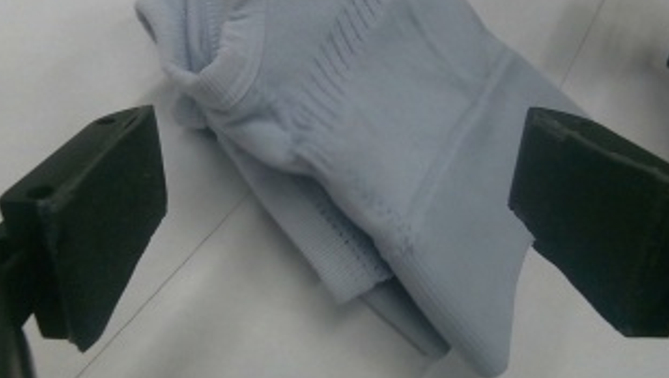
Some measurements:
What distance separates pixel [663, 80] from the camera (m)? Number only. 0.317
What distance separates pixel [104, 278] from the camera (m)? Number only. 0.080
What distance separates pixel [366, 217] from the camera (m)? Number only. 0.145
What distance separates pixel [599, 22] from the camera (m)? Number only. 0.323
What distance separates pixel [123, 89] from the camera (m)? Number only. 0.186
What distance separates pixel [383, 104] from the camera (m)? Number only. 0.175
